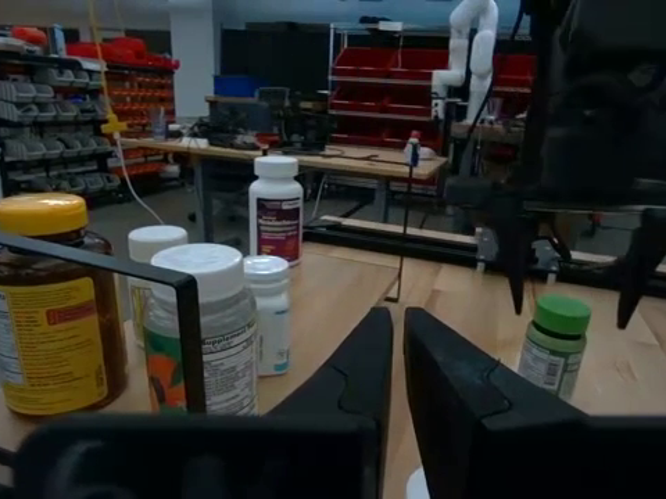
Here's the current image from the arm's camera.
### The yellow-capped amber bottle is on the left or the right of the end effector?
left

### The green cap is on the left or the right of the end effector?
right

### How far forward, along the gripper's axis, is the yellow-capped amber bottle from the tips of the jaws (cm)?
13.8

